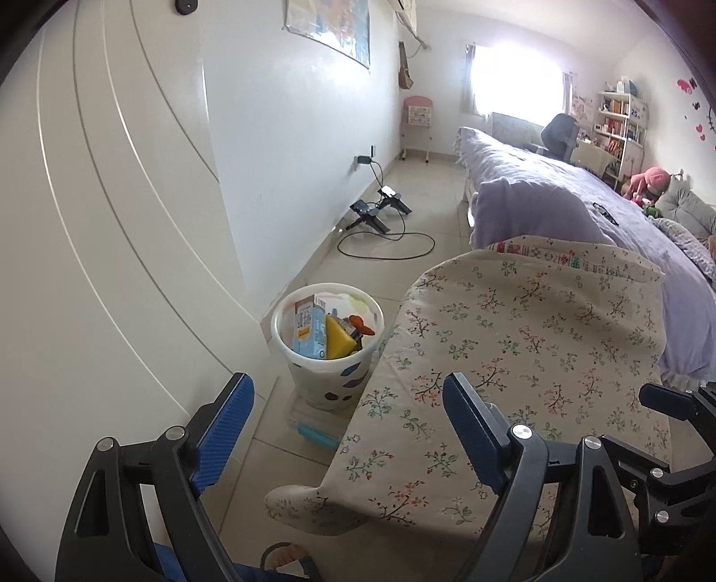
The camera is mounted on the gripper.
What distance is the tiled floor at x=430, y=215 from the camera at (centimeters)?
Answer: 153.8 centimeters
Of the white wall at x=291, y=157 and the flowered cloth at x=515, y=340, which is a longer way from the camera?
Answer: the white wall
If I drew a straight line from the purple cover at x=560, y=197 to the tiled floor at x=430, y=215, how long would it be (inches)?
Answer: 47.6 inches
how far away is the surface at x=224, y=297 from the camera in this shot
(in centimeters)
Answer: 45.6 centimeters
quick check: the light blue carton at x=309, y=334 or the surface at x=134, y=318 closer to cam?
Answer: the surface at x=134, y=318
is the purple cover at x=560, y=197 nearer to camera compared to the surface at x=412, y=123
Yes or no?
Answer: yes
